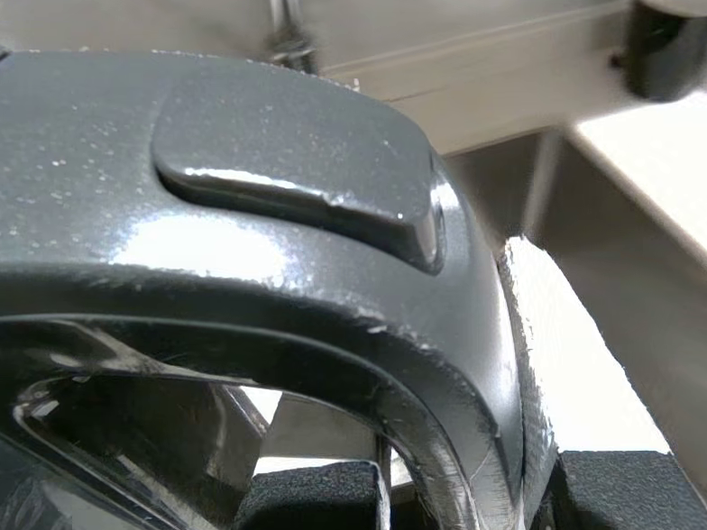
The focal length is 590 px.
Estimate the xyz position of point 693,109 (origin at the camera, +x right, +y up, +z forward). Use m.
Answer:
(0.341, 0.156, 0.575)

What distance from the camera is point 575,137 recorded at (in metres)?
0.56

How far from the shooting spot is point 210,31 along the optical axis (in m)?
0.52

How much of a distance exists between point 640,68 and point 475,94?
0.529ft

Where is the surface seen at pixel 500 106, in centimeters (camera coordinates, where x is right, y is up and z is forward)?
(14.7, 15.8, 58.7)

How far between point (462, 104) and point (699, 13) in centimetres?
22.5

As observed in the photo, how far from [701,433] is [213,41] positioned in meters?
0.49

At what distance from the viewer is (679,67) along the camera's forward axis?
1.800ft

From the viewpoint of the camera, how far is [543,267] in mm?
108

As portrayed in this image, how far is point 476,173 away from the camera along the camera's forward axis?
1.831 feet

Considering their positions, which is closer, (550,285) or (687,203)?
(550,285)

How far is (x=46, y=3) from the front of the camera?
0.46 m

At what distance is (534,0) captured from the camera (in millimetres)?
597

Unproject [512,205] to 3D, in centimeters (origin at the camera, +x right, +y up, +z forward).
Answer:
(16.2, 6.1, 59.1)

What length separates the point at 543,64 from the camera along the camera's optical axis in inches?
24.38

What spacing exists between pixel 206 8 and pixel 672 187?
0.43 metres

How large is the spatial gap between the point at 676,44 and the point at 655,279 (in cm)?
22.8

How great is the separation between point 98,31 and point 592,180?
440 mm

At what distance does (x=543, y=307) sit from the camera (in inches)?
3.85
